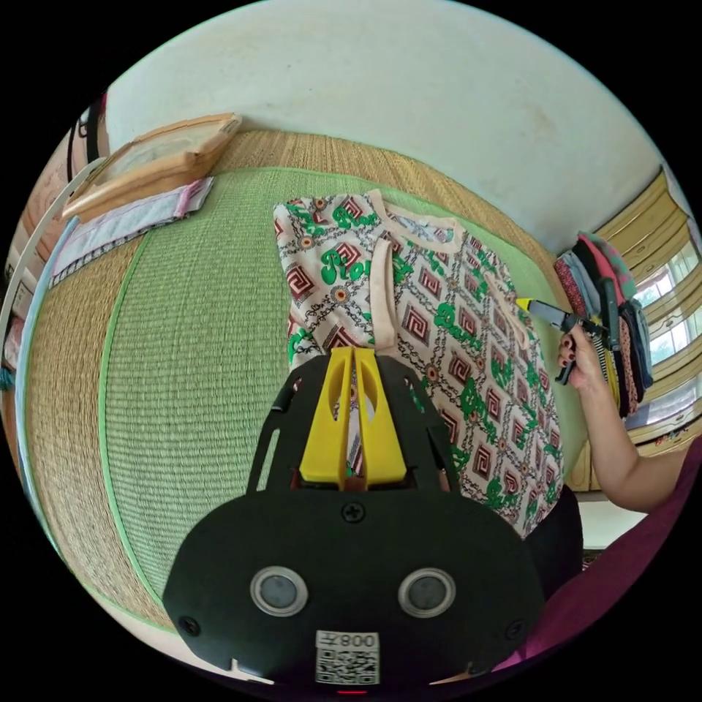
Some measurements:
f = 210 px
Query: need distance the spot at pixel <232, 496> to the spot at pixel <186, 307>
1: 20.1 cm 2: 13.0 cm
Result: 1: 20.1 cm
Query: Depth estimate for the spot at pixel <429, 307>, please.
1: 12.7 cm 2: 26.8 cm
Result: 2: 26.8 cm
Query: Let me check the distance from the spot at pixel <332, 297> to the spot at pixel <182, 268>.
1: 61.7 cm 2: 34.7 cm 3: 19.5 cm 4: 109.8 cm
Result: 3: 19.5 cm
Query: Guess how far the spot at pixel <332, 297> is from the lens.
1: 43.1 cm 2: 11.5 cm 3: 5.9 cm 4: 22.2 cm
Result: 4: 22.2 cm
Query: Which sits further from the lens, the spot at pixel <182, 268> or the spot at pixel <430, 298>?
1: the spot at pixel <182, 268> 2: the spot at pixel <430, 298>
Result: 2: the spot at pixel <430, 298>
